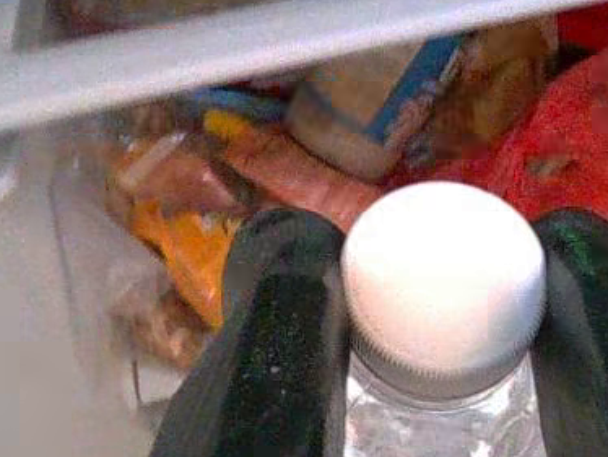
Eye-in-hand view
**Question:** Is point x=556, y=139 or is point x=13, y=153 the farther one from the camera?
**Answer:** Point x=556, y=139

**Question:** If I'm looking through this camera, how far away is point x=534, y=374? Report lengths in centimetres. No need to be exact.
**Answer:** 9 cm

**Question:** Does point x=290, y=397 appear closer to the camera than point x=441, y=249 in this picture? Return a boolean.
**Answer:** True

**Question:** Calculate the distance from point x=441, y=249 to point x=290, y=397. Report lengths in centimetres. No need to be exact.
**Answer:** 3 cm

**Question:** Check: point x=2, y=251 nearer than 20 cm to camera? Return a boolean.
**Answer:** False

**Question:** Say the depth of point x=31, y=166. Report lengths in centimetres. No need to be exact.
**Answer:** 30 cm

